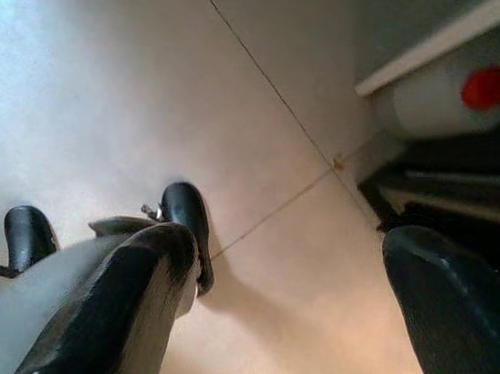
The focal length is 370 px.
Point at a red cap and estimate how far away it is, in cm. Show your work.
Position in the image: (486, 88)
Edges: (478, 71), (494, 107)
Span in pixels = sqrt((494 - 478)**2 + (107 - 71)**2) = 39 px
Actual span ~ 4.4 cm
Distance = focal length * actual span / span in pixels = 370 * 4.4 / 39 = 41.7 cm
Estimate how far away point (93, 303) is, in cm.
6.2
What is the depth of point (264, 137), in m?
0.62
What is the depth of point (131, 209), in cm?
61.9
